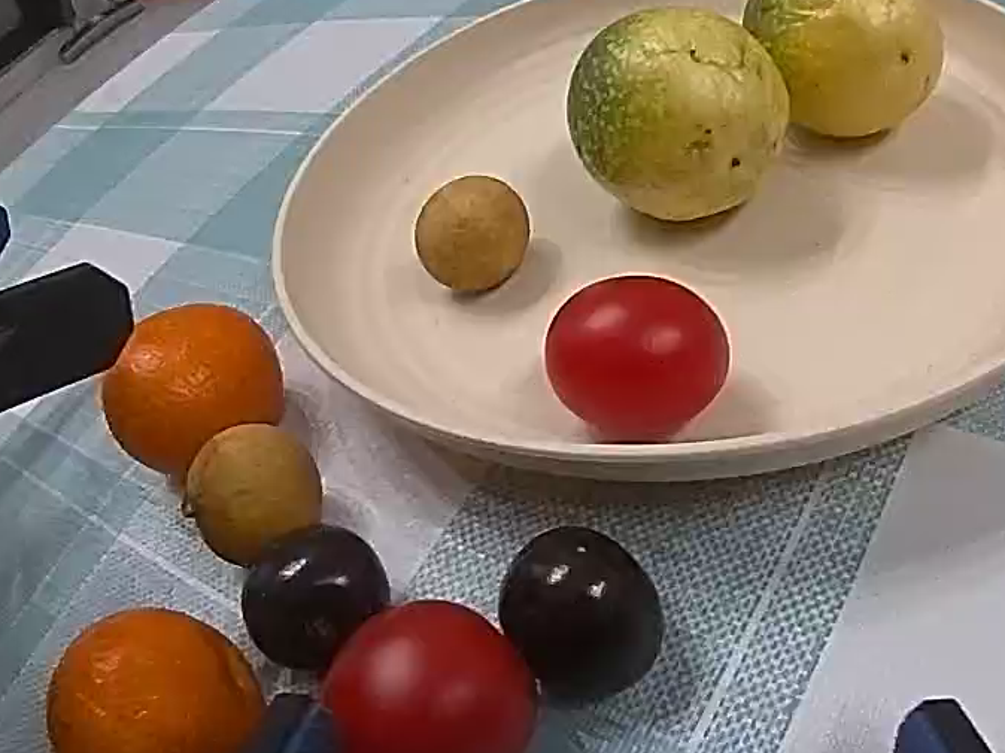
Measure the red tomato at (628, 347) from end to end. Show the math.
True size ≈ 3.2 cm
Opposite edges: (575, 294), (698, 417)
Apparent size = √((698 - 575)² + (417 - 294)²) = 174 px
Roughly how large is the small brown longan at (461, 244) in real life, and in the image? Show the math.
True size ≈ 2.8 cm
Opposite edges: (428, 274), (518, 194)
Apparent size = √((518 - 428)² + (274 - 194)²) = 120 px
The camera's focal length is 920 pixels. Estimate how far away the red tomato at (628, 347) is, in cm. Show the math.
Distance = focal length × true size / apparent size = 920 × 3.2 / 174 = 16.9 cm
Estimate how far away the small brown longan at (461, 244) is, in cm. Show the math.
Distance = focal length × true size / apparent size = 920 × 2.8 / 120 = 21.5 cm
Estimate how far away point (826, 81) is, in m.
0.203
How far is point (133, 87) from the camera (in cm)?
38.9
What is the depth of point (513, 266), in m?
0.210
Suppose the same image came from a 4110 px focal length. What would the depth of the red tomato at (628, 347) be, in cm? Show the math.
Distance = focal length × true size / apparent size = 4110 × 3.2 / 174 = 75.6 cm
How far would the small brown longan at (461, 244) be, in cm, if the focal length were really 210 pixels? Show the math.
Distance = focal length × true size / apparent size = 210 × 2.8 / 120 = 4.9 cm
